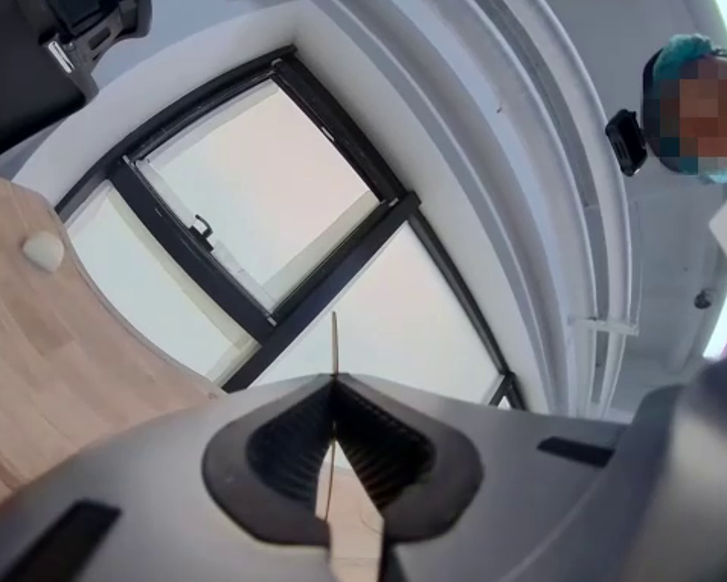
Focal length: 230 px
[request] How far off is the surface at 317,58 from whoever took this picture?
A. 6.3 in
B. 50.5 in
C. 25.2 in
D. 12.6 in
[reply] C
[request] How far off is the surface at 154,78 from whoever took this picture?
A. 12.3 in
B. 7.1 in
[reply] A
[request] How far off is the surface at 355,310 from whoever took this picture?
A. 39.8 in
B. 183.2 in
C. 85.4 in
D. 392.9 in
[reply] A
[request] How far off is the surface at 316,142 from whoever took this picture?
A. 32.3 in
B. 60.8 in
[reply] A
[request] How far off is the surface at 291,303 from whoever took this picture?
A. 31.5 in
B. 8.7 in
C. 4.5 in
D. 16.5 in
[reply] A
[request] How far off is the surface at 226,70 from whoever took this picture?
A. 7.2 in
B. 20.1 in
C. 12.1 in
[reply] B
